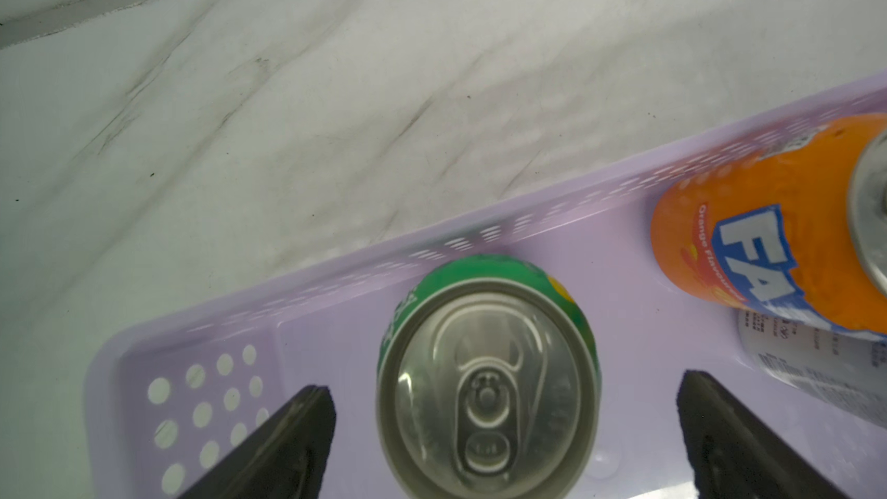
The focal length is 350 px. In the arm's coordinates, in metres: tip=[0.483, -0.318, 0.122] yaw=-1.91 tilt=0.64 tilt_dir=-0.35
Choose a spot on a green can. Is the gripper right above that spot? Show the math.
Green can: at (486, 404)
Spot straight below the gripper: (485, 395)
Offset right in the picture ≈ 0.000 m
Offset up in the picture ≈ 0.003 m
Picture right, in the arm's axes = (cos(yaw), sin(yaw)) = (cos(-1.91), sin(-1.91)) = (-0.333, -0.943)
Picture up, in the arm's axes = (-sin(yaw), cos(yaw)) = (0.943, -0.333)
Move = offset right × picture right + offset up × picture up = 0.000 × (-0.333, -0.943) + 0.003 × (0.943, -0.333) = (0.003, -0.001) m
Goal = tip + move = (0.483, -0.318) + (0.003, -0.001) = (0.486, -0.319) m
Length of the move = √(0.003² + (-0.001)²) = 0.003 m
Lined up (within 0.02 m)? 0.003 < 0.02, so yes
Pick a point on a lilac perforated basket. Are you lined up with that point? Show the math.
Lilac perforated basket: at (192, 375)
Spot straight below the gripper: (485, 395)
Offset right in the picture ≈ -0.118 m
Offset up in the picture ≈ -0.009 m (measured parallel to the ground, though from here the point appears above the landing spot)
Picture right, in the arm's axes = (cos(yaw), sin(yaw)) = (cos(-1.91), sin(-1.91)) = (-0.333, -0.943)
Picture up, in the arm's axes = (-sin(yaw), cos(yaw)) = (0.943, -0.333)
Move = offset right × picture right + offset up × picture up = -0.118 × (-0.333, -0.943) + (-0.009) × (0.943, -0.333) = (0.031, 0.114) m
Goal = tip + move = (0.483, -0.318) + (0.031, 0.114) = (0.514, -0.204) m
Length of the move = √(0.031² + 0.114²) = 0.118 m
Lined up (within 0.02 m)? 0.118 ≥ 0.02, so no
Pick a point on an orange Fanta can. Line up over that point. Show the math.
Orange Fanta can: at (806, 234)
Spot straight below the gripper: (485, 395)
Offset right in the picture ≈ 0.088 m
Offset up in the picture ≈ 0.041 m
Picture right, in the arm's axes = (cos(yaw), sin(yaw)) = (cos(-1.91), sin(-1.91)) = (-0.333, -0.943)
Picture up, in the arm's axes = (-sin(yaw), cos(yaw)) = (0.943, -0.333)
Move = offset right × picture right + offset up × picture up = 0.088 × (-0.333, -0.943) + 0.041 × (0.943, -0.333) = (0.009, -0.097) m
Goal = tip + move = (0.483, -0.318) + (0.009, -0.097) = (0.492, -0.415) m
Length of the move = √(0.009² + (-0.097)²) = 0.097 m
Lined up before moving (within 0.02 m)? 0.097 ≥ 0.02, so no
